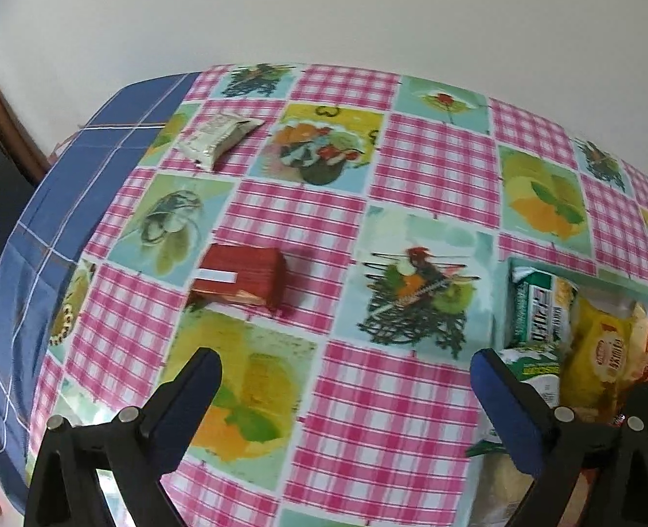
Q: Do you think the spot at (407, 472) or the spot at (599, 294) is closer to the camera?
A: spot at (407, 472)
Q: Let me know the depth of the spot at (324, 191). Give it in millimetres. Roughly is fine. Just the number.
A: 267
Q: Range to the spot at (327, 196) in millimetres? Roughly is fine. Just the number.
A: 265
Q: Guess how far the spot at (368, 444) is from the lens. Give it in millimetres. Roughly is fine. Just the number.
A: 174
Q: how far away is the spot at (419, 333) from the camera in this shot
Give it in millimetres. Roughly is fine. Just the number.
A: 207
